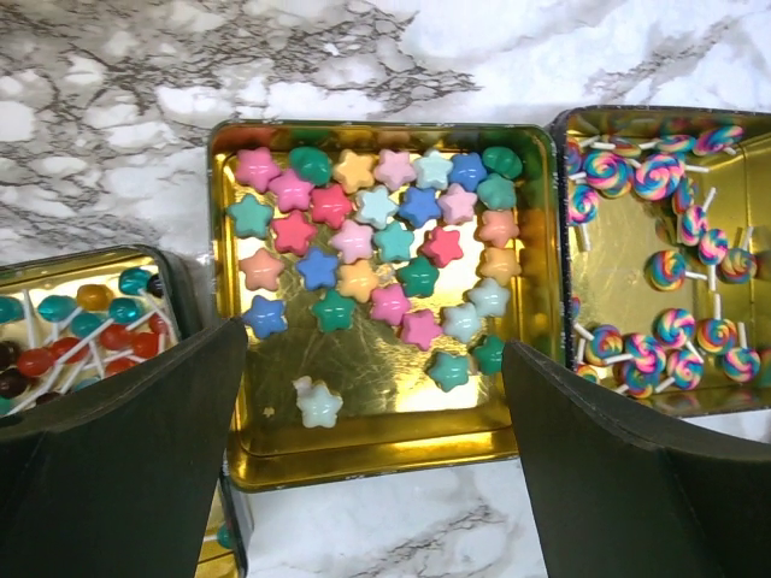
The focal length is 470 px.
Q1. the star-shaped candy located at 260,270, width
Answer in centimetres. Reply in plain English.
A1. Looks like 2.3 cm.

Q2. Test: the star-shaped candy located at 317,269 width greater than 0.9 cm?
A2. Yes.

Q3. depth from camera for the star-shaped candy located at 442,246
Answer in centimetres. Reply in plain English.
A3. Looks like 26.4 cm.

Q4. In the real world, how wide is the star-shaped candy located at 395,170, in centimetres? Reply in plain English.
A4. roughly 2.1 cm

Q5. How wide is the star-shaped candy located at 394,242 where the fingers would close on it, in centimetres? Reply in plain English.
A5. About 2.1 cm across.

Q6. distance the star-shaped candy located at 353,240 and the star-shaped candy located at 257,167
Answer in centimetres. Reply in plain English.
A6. Close to 6.3 cm.

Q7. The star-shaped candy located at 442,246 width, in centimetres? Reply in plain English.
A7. About 2.1 cm across.

